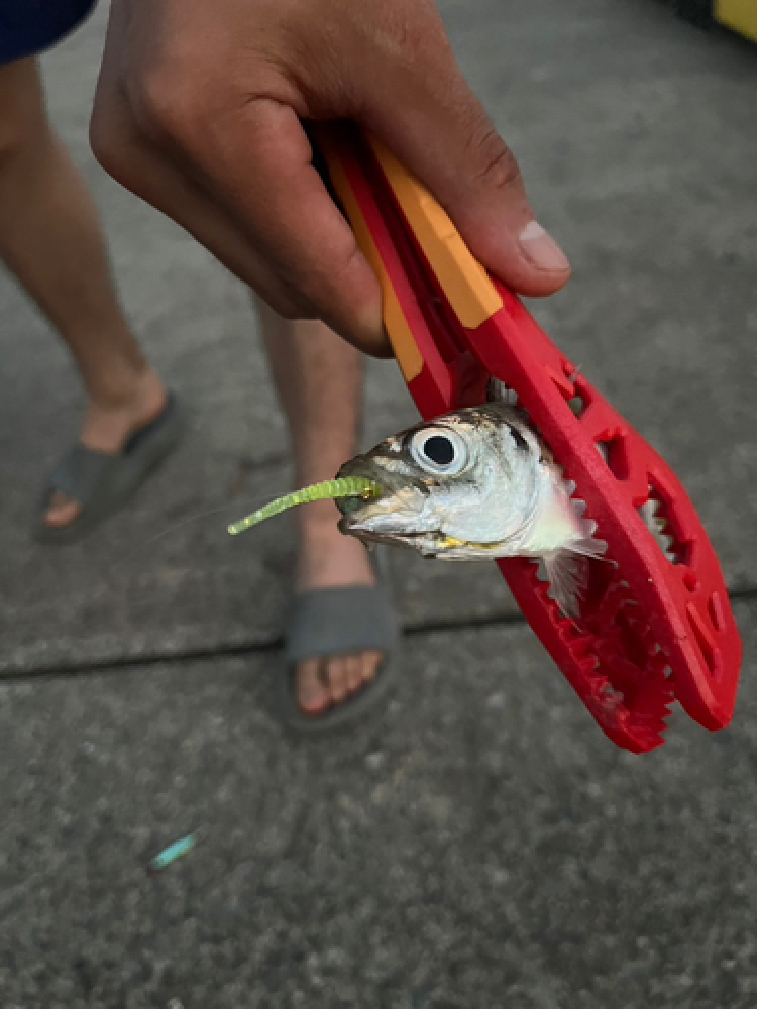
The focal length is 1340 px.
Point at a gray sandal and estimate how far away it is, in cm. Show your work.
Position in the image: (340, 638)
Edge pixels: (303, 731), (366, 586)
Span in the image = √((366 - 303)² + (731 - 586)²) = 158 px
Actual span ≈ 14.0 cm
Distance = focal length · actual span / span in the image = 1340 · 14.0 / 158 = 118.7 cm
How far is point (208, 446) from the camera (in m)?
1.45
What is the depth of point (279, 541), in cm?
132.8
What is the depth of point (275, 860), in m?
1.07
